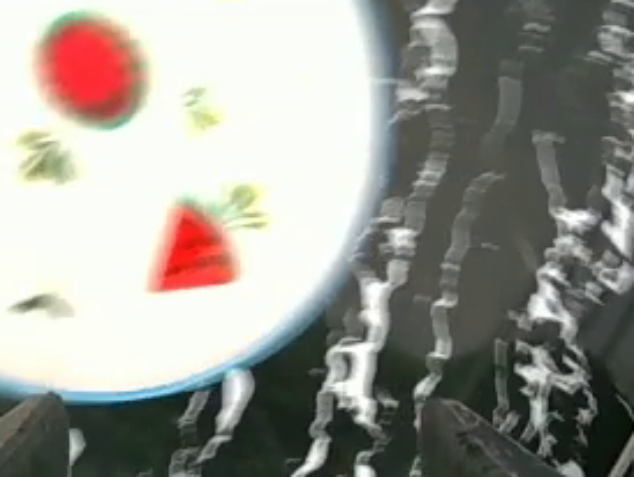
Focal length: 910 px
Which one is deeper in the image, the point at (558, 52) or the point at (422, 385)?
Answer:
point at (558, 52)
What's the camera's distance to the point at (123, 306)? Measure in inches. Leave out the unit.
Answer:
11
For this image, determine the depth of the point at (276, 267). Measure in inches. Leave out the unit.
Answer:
12
